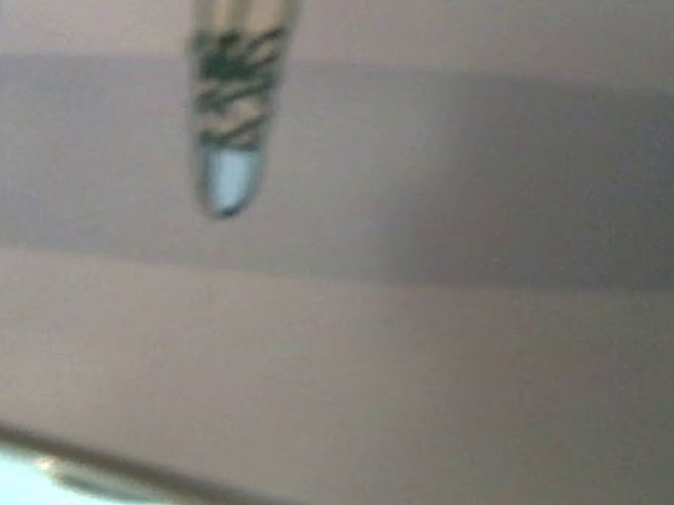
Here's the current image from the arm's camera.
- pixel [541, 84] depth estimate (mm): 104
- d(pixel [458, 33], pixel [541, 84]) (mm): 18
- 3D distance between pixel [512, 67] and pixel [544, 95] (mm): 8
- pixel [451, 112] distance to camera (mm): 108
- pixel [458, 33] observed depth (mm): 107
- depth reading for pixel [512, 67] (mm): 105
